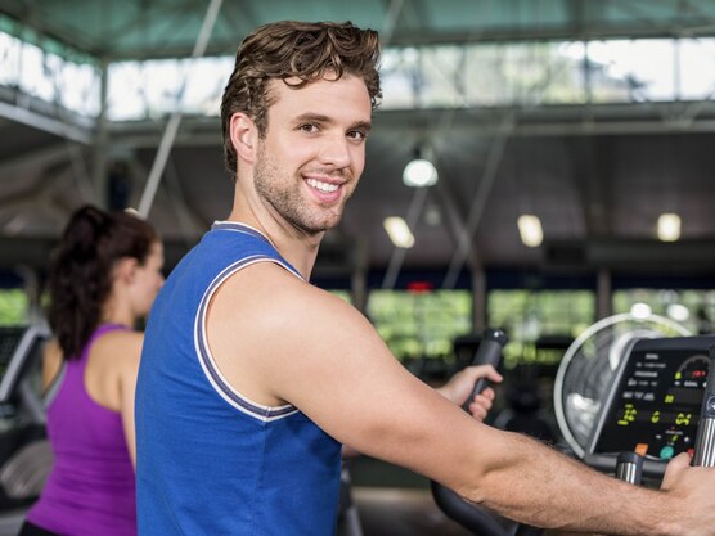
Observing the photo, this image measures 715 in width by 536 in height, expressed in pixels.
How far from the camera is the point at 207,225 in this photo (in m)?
19.3

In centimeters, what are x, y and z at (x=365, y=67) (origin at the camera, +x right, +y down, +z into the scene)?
(1, -23, 136)

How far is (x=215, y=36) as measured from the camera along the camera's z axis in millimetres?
15359

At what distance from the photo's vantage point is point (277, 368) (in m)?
1.16

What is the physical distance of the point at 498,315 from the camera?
20.3 metres

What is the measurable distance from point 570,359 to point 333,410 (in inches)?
65.9

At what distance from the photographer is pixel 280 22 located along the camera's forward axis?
4.50 feet

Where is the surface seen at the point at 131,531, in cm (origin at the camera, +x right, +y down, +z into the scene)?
(-43, 50, 224)

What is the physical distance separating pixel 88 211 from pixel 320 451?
1.40m

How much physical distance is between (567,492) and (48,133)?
16218mm

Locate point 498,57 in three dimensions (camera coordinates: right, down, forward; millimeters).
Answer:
(1862, -2788, 15502)

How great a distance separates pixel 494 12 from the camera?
49.6 ft

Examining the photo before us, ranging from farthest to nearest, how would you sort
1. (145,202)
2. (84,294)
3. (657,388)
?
1. (145,202)
2. (84,294)
3. (657,388)

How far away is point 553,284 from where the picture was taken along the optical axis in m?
19.5

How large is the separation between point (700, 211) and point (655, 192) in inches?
32.6

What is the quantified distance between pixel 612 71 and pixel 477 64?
177 cm

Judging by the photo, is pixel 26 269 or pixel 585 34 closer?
pixel 585 34

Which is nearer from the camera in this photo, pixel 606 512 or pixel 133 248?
pixel 606 512

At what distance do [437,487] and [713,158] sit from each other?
15.8 m

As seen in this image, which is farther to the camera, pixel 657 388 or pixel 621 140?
pixel 621 140

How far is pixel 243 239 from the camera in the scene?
1251mm

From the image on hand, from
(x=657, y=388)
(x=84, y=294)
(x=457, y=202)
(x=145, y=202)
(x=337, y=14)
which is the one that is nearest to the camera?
(x=657, y=388)

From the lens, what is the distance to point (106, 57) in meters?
16.2
